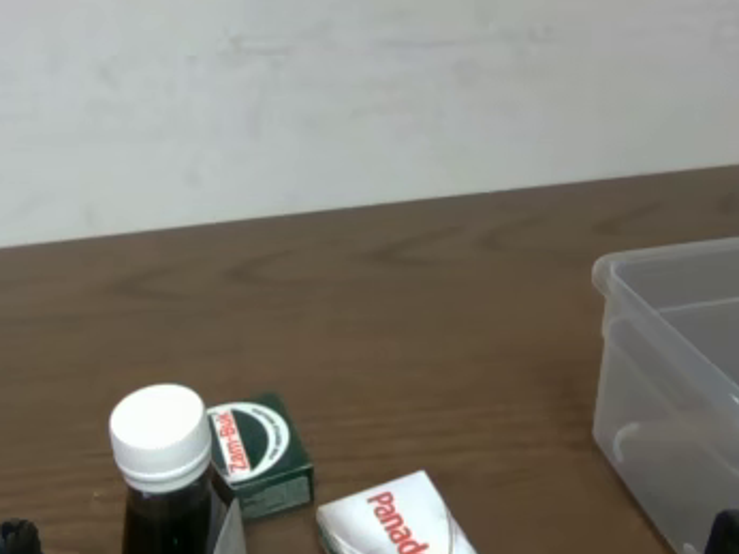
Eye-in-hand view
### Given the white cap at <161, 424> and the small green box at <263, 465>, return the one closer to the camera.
The white cap sits closer.

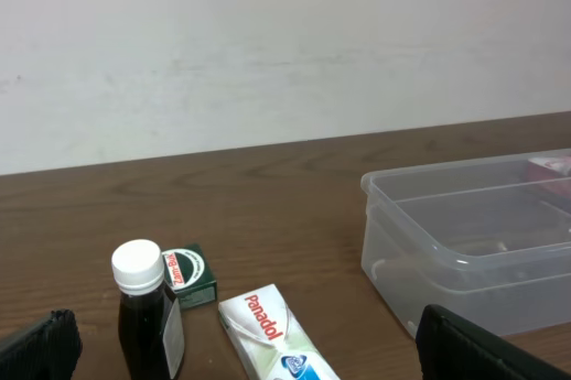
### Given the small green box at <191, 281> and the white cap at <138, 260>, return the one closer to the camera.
The white cap sits closer.

